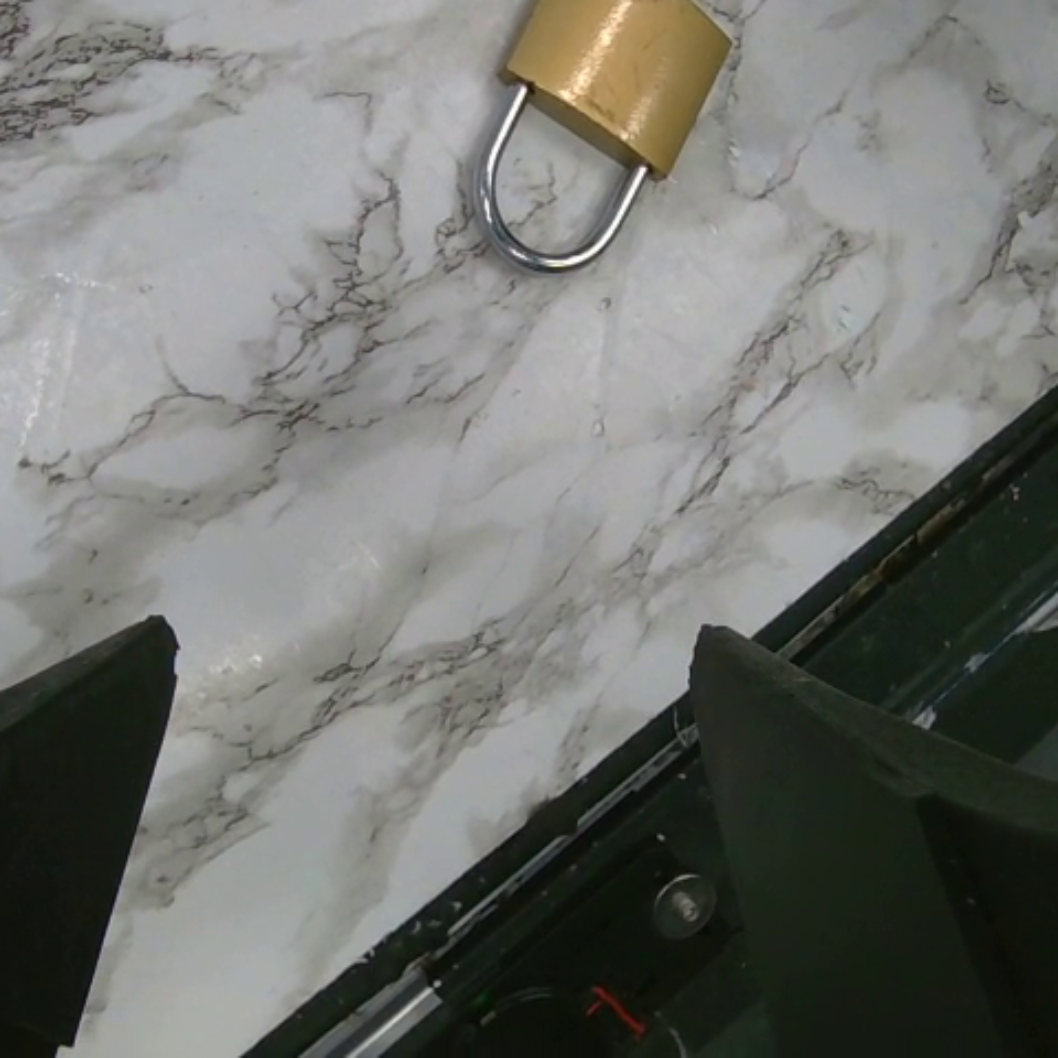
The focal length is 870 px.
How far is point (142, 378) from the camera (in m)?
0.272
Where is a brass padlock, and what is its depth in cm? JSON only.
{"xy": [622, 71], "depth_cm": 27.7}
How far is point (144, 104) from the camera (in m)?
0.257
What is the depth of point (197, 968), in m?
0.319
